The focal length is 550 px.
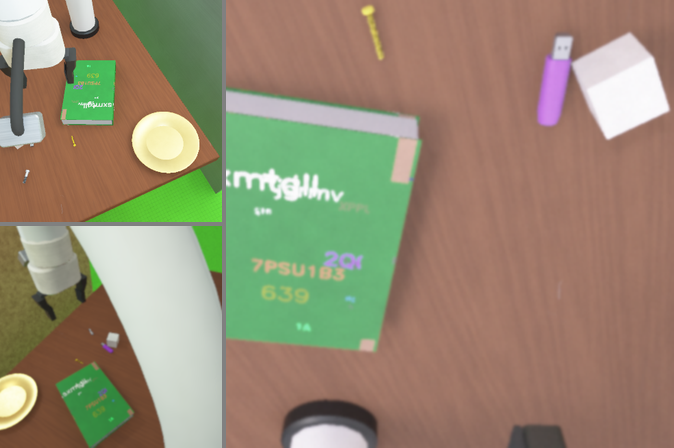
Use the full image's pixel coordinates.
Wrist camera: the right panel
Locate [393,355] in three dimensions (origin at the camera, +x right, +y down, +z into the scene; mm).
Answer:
(-48, 110, 456)

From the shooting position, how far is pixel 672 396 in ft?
1.713

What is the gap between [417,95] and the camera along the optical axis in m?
0.310

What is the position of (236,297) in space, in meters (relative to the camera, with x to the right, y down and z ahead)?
(-0.143, 0.049, 0.360)

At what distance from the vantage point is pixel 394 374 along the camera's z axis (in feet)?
1.549

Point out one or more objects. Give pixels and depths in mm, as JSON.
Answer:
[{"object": "block", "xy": [621, 85], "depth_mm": 281}, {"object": "book", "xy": [294, 214], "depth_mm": 321}, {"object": "plug", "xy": [554, 80], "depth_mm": 301}, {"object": "bolt", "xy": [368, 12], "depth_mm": 273}]

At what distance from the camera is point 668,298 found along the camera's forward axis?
435 mm

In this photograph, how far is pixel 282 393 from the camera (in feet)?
1.569

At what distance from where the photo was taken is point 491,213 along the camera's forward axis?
36.8 centimetres

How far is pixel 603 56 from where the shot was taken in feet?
0.965

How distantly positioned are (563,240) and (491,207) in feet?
0.201

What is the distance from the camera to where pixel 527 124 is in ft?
1.076
